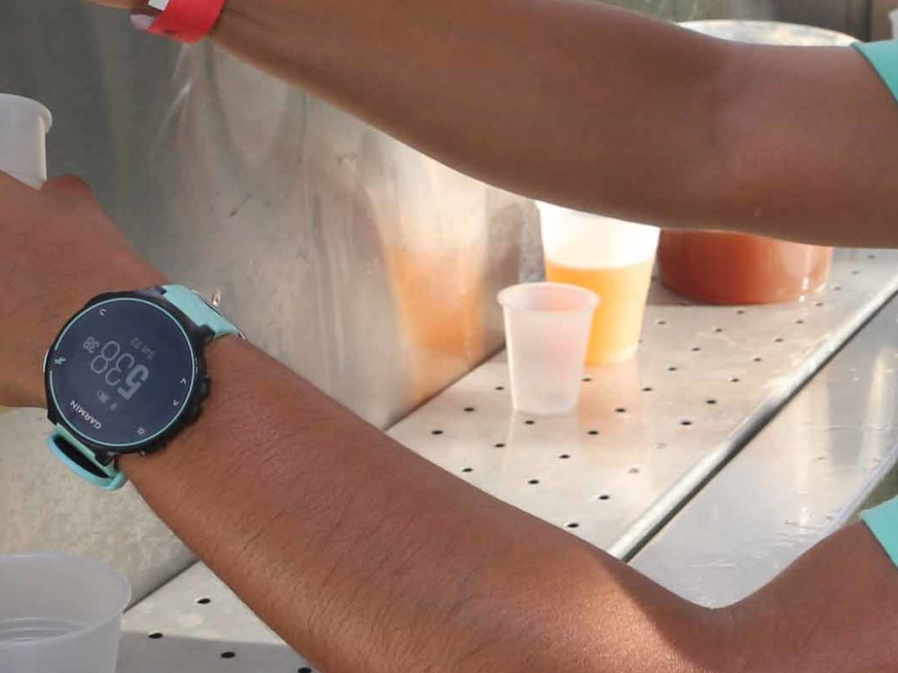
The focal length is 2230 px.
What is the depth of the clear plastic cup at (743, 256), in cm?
192.0
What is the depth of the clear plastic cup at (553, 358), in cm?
162.9
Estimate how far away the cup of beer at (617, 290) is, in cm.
172.9
